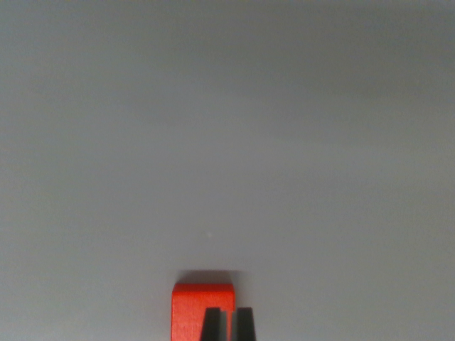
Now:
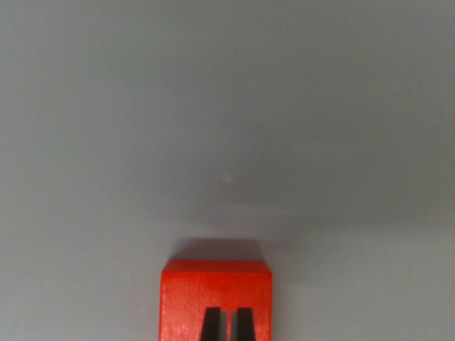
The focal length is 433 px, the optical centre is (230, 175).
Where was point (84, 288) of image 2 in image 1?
[126, 302]
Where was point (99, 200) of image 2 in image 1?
[133, 250]
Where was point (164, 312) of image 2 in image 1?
[174, 315]
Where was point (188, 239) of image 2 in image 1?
[186, 271]
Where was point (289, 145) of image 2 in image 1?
[245, 214]
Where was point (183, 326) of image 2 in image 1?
[184, 323]
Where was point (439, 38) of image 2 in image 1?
[330, 150]
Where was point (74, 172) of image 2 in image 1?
[119, 234]
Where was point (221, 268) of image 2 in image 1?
[206, 288]
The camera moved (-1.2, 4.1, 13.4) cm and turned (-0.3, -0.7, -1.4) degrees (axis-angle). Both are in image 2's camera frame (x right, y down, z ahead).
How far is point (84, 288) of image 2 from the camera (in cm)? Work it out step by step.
Match in image 1: (126, 302)
Lens distortion: small
Corrected for the turn = (126, 302) rotated by (0.3, 0.7, 1.4) degrees = (129, 297)
Parallax in x = 129 - 84 = 45 px
Pixels from centre = 129 - 230 = -101 px
Depth = (focal length * move right - pixels from centre * move ahead) / parallax = (433 * (-1.2) - (-101) * 13.4) / 45 = (-519.6 - (-1353.4)) / 45 = 833.8 / 45 = 18.5 cm
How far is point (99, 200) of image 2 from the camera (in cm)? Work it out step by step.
Match in image 1: (133, 250)
Lens distortion: small
Corrected for the turn = (133, 250) rotated by (0.3, 0.7, 1.4) degrees = (137, 245)
Parallax in y = 245 - 200 = 45 px
Pixels from centre = 245 - 175 = 70 px
Depth = (focal length * move down - pixels from centre * move ahead) / parallax = (433 * 4.1 - 70 * 13.4) / 45 = (1775.3 - 938) / 45 = 837.3 / 45 = 18.6 cm
